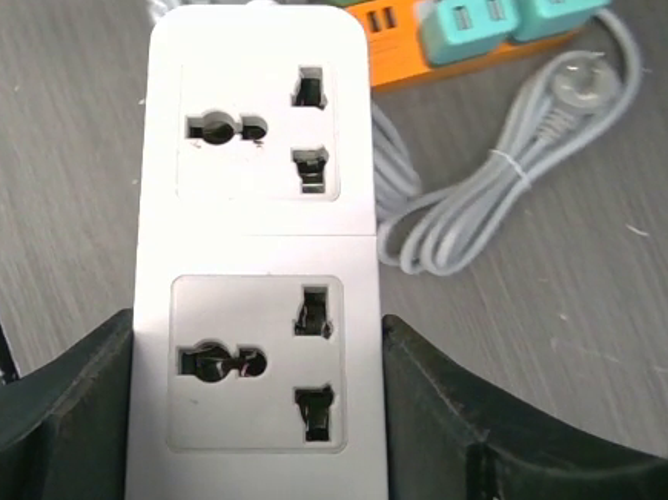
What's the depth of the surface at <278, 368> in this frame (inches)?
I'd say 5.2 in.
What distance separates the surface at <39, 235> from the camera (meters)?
Roughly 0.391 m from the viewpoint.
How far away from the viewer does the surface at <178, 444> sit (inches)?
About 5.0 in from the camera.
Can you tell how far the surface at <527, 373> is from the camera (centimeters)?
Approximately 42.8 cm.
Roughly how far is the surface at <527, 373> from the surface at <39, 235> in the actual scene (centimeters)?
About 31.4 cm.
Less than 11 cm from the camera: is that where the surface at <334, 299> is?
No
